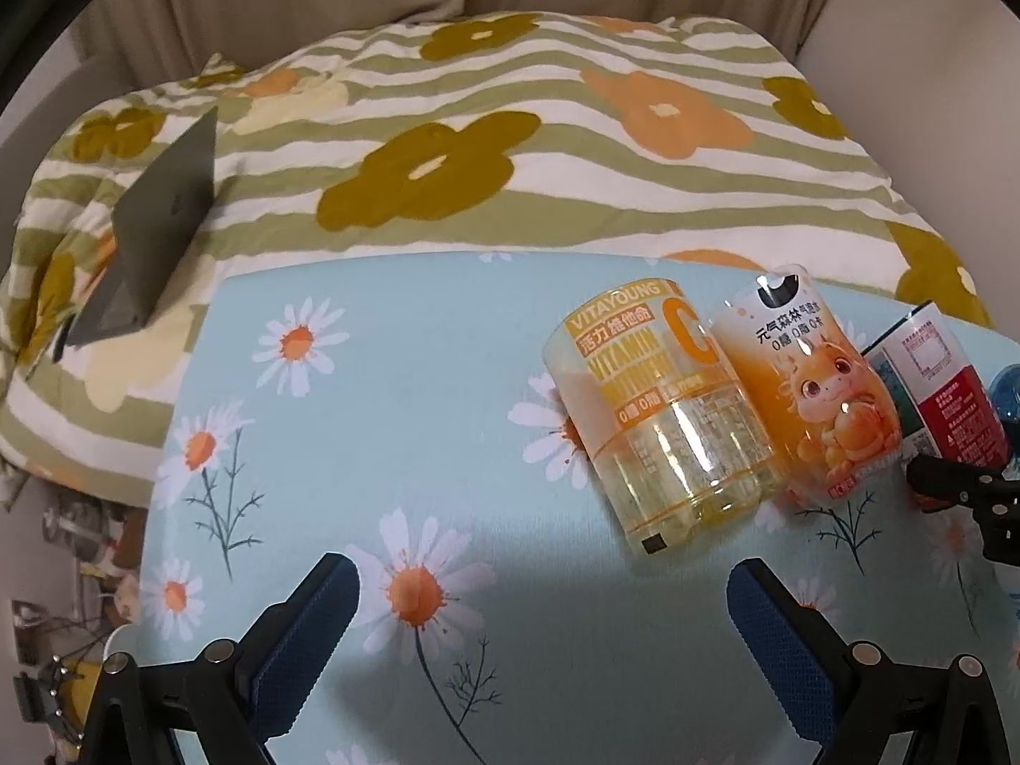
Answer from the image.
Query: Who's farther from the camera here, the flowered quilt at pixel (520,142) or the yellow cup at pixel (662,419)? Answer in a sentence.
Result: Comparing the yellow cup at pixel (662,419) and the flowered quilt at pixel (520,142), the more distant object is the flowered quilt.
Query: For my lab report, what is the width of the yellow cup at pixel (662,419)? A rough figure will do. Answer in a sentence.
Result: A grasp on the yellow cup at pixel (662,419) requires a jaw opening of about 54 millimeters.
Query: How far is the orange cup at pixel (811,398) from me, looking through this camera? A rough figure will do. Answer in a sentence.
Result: The scene depth at the orange cup at pixel (811,398) is 131 millimeters.
